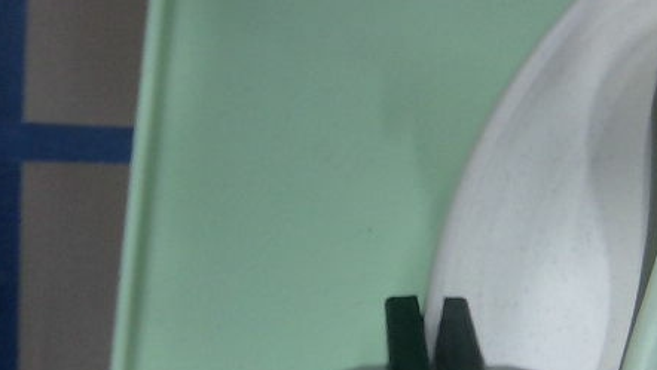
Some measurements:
[request] For alignment with the plate @ 549,231, how should the TCP move sideways and vertically in the tool frame?
[reply] right by 0.03 metres, then up by 0.02 metres
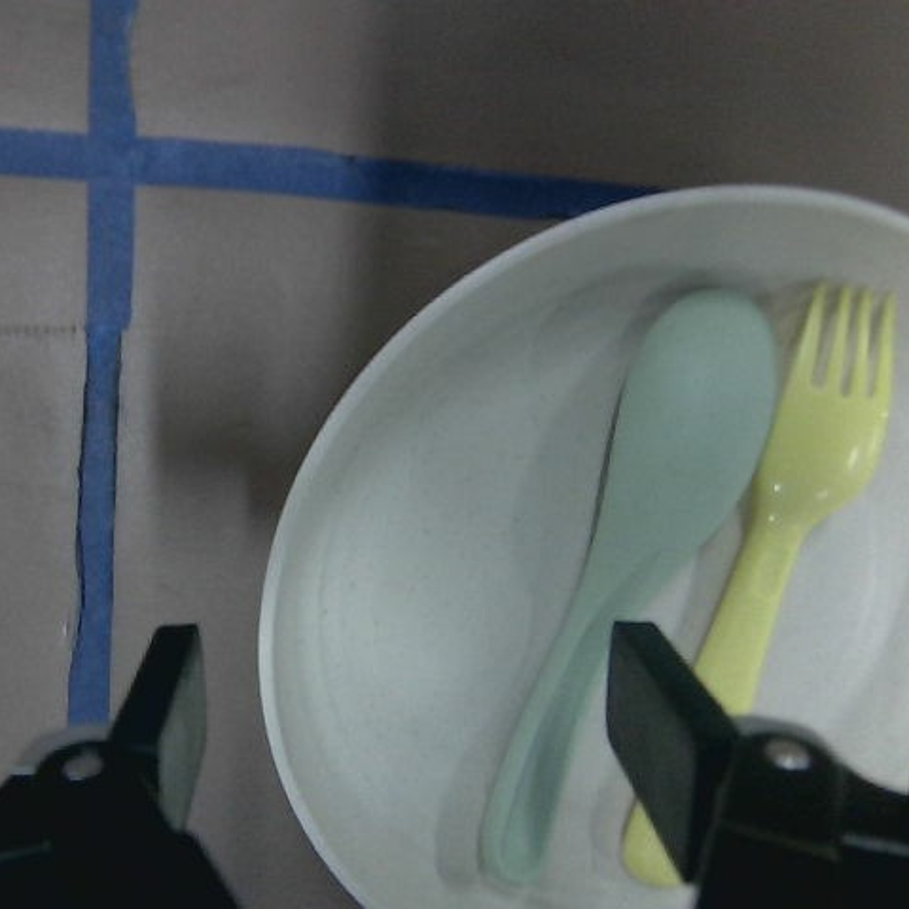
[request] For alignment with the fork, how should the TCP move sideways and vertically in the tool frame?
[reply] right by 0.10 metres, then up by 0.04 metres
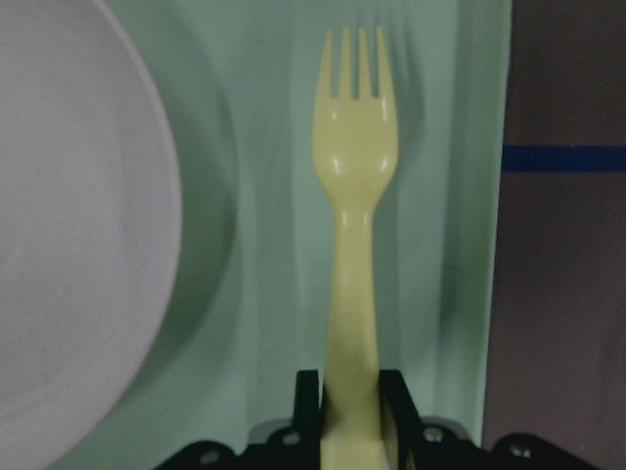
[request] For alignment with the plate @ 90,188, how should the TCP move sideways and vertically in the tool frame?
[reply] left by 0.10 metres, then up by 0.07 metres
